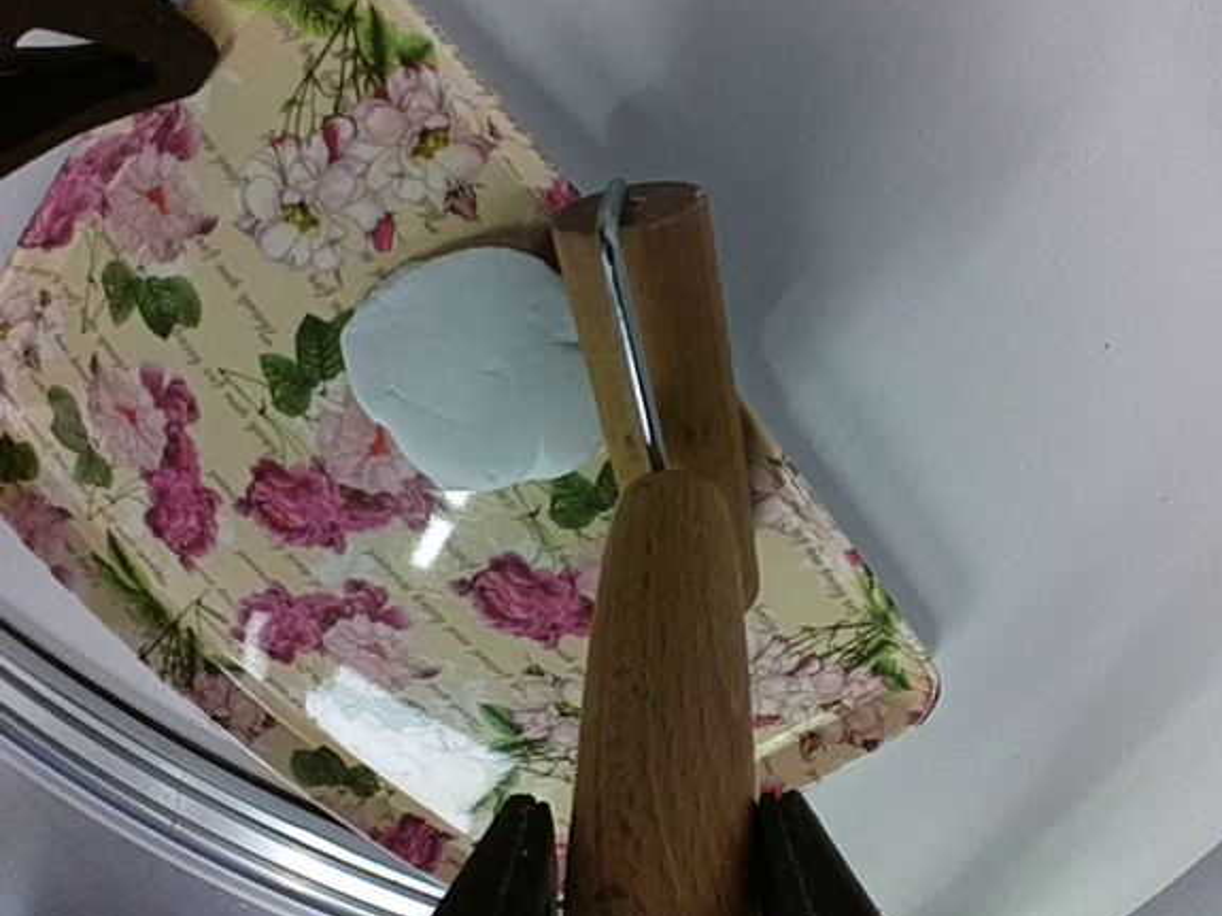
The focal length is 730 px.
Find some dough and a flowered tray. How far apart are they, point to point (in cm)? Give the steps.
Dough: pixel (464, 362), depth ≈ 16.6 cm
Flowered tray: pixel (379, 628), depth ≈ 21.6 cm
Offset in the image plane ≈ 8.8 cm
Depth offset = 21.6 − 16.6 = 5.0 cm
Distance = √(offset in the image plane² + depth offset²) = √(8.8² + 5.0²) = 10.1 cm
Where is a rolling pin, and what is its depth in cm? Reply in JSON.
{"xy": [659, 872], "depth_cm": 7.4}
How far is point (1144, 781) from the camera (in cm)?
28.4
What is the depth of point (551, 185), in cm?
16.3
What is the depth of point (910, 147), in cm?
16.5
